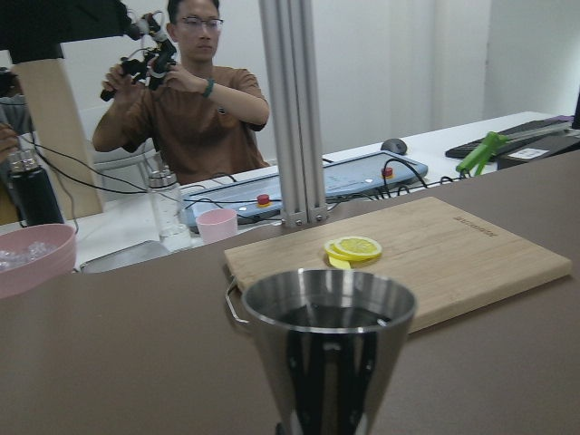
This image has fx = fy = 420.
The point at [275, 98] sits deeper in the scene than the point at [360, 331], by 413 millimeters.
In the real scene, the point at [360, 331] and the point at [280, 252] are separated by 388 millimeters, point to point.
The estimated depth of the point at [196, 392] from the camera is 359 millimeters.
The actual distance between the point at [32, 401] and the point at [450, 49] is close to 2530 millimeters.
